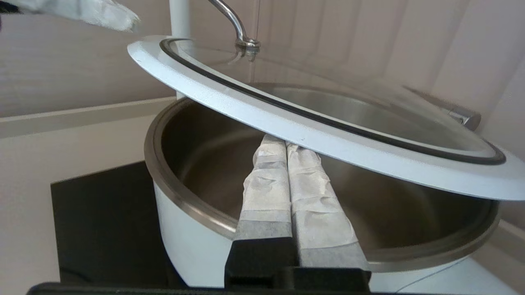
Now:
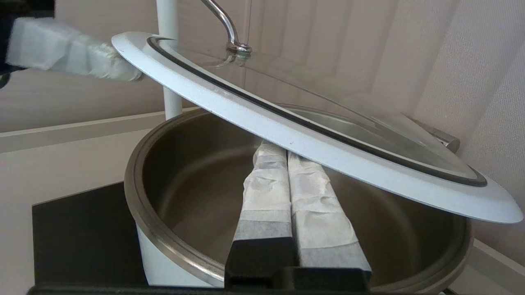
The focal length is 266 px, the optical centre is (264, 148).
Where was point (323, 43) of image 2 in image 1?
[335, 24]
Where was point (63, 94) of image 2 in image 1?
[75, 78]
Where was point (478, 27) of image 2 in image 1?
out of view
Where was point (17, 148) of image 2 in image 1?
[33, 132]
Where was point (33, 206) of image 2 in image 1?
[52, 184]
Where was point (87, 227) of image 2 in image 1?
[105, 204]
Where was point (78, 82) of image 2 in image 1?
[90, 67]
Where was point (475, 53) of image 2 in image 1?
[499, 24]
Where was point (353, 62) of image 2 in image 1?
[367, 42]
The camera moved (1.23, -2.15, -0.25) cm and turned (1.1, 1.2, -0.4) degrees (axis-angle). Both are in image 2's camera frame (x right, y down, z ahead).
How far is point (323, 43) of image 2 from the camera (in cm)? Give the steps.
Match in image 1: (335, 24)
Lens distortion: small
Corrected for the turn = (335, 24) rotated by (-1.1, -1.2, 0.4) degrees = (329, 31)
Parallax in y = 31 - 43 = -12 px
Pixels from centre = 31 - 148 = -117 px
Depth = (focal length * move down - pixels from centre * move ahead) / parallax = (266 * (-2.15) - (-117) * (-0.25)) / (-12) = (-571.9 - 29.25) / (-12) = -601.15 / (-12) = 50.1 cm
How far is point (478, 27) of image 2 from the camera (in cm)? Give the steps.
Match in image 1: out of view, so can't triangulate
Depth ~ 30.8 cm
